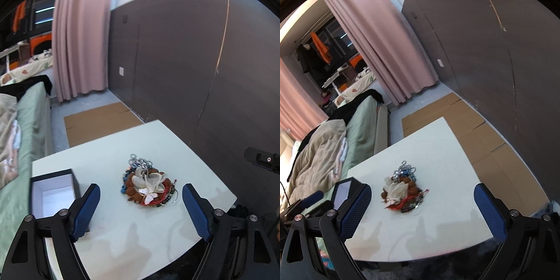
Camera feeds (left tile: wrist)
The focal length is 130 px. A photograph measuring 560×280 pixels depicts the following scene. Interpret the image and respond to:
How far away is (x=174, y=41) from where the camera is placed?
2.108 ft

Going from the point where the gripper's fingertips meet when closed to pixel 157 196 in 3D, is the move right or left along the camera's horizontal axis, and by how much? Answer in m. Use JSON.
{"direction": "right", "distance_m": 0.034}

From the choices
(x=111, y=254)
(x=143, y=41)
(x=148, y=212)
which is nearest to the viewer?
(x=111, y=254)

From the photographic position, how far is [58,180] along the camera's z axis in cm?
23.2

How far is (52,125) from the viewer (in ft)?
3.725

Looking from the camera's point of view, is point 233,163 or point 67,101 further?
point 67,101

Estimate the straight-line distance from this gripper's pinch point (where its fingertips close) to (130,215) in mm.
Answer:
149

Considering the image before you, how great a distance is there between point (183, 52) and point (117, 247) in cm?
89.0

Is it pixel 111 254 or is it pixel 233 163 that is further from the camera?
pixel 233 163

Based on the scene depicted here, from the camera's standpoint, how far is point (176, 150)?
0.374 metres

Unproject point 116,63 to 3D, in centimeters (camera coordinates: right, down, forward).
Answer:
(-27.5, -90.3, 136.5)

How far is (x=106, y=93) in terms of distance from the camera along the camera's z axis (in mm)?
1725

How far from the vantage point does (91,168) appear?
0.306 meters

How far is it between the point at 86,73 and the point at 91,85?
0.193 m

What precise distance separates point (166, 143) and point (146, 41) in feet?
3.005

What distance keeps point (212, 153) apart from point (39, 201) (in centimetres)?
80.2

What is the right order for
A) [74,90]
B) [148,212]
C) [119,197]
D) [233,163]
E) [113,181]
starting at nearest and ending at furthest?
[148,212], [119,197], [113,181], [233,163], [74,90]

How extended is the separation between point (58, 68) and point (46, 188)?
148.9 cm

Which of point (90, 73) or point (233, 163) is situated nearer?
point (233, 163)

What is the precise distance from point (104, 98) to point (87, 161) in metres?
1.440

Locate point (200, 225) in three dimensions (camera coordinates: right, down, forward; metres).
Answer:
(0.040, 0.055, 0.067)

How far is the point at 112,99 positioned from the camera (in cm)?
158.7

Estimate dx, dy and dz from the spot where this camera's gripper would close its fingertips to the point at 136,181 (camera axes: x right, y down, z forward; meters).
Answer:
(-0.007, 0.038, 0.129)

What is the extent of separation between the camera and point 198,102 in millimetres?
678

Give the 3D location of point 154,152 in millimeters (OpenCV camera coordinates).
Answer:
(40, 33, 364)

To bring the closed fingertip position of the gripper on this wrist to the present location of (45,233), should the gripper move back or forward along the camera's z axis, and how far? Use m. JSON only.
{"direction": "back", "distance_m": 0.078}

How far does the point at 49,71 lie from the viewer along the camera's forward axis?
1.153 metres
